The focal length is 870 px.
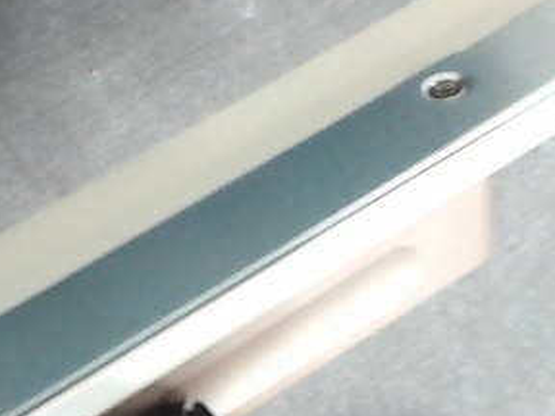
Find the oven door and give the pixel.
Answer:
(35, 120)

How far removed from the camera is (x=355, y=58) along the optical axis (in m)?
0.165

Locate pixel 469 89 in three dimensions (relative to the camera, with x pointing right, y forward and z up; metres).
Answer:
(0.030, 0.142, 0.018)

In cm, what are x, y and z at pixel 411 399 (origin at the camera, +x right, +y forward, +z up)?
(4.6, 30.7, -6.7)

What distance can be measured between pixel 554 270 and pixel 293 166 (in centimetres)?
21.4

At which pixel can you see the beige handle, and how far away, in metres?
[363, 303], 0.143 metres

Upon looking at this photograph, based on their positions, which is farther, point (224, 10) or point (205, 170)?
point (224, 10)

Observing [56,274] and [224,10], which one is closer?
[56,274]

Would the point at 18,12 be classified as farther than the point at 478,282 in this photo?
No

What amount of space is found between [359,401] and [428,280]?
0.531 feet

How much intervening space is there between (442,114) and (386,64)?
0.98 inches

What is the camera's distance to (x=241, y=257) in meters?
0.125

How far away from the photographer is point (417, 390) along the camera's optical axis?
12.13 inches

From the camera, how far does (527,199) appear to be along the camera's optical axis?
0.328m

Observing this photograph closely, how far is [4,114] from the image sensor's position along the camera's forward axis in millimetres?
194

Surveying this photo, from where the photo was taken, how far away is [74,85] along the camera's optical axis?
196 mm

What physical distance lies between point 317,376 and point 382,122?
0.171 metres

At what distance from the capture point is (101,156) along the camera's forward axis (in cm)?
17.0

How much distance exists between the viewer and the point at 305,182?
0.444 ft
